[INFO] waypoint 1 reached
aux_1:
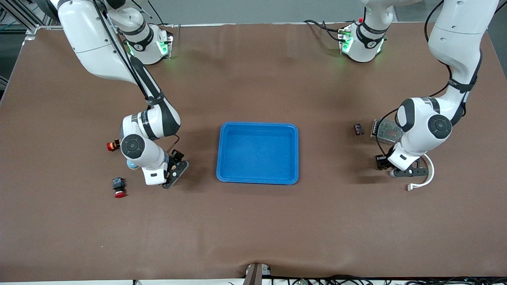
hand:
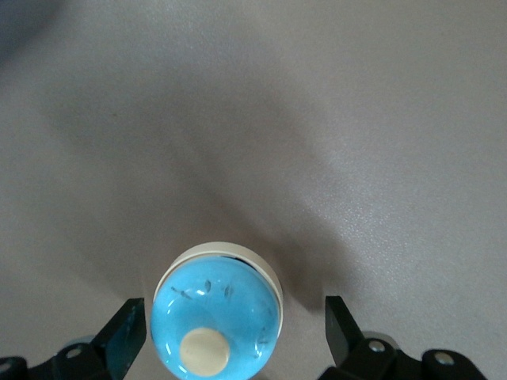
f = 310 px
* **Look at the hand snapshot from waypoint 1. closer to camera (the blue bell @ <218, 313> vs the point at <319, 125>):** the blue bell @ <218, 313>
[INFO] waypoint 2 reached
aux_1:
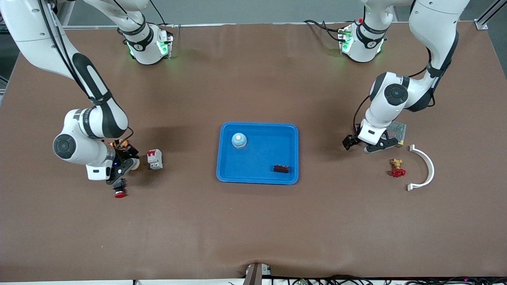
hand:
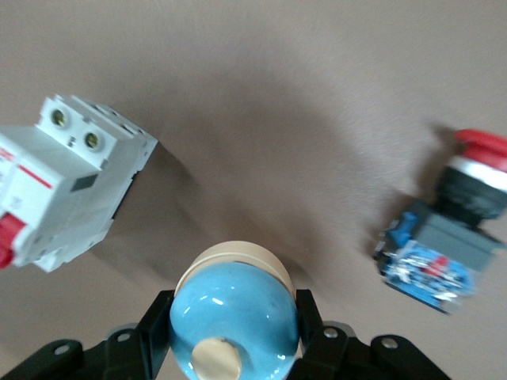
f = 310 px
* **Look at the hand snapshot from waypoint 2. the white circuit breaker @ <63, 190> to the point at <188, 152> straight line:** 6.7 cm
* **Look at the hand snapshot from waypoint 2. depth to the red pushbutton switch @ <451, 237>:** 13.1 cm
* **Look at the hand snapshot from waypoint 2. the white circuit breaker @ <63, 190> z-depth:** 11.7 cm
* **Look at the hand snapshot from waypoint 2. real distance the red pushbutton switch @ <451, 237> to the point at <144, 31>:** 17.9 cm
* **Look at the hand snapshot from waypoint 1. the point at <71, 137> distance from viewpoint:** 15.3 cm
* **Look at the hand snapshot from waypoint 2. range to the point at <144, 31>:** 15.9 cm
